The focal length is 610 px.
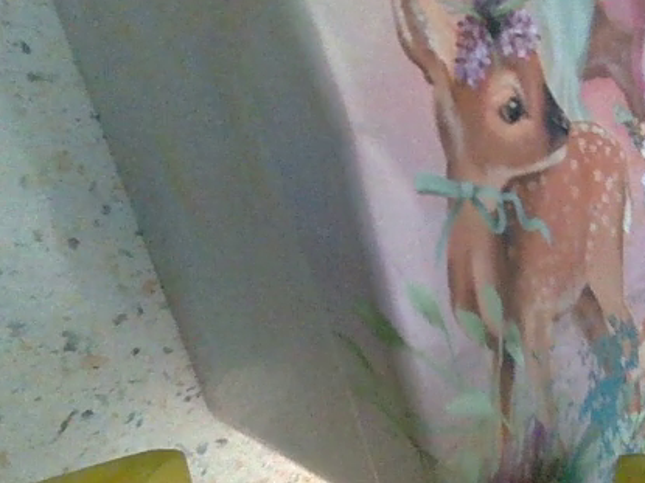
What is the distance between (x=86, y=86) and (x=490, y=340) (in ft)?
0.334

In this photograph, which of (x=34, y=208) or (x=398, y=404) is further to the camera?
(x=34, y=208)

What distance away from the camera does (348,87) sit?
67mm

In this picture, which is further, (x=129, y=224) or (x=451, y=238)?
(x=129, y=224)

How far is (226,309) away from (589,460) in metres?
0.068

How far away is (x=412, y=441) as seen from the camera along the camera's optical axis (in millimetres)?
75

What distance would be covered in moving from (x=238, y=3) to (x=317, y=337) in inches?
1.75

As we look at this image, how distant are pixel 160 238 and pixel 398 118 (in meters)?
0.074

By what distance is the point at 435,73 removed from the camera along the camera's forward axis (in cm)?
7.3

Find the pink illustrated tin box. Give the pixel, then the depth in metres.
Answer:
(547,123), 0.085 metres

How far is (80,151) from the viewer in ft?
0.440

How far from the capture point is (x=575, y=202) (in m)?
0.089

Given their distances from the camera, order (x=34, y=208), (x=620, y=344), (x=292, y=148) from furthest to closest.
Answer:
1. (x=34, y=208)
2. (x=620, y=344)
3. (x=292, y=148)

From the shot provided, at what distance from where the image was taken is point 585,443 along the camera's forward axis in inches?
3.58

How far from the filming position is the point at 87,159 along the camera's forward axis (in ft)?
0.442

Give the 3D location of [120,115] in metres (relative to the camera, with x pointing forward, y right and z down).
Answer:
(0.122, -0.038, -0.024)

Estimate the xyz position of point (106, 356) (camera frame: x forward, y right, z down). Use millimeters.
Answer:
(137, -47, 25)

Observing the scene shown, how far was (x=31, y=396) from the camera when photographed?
5.08 inches
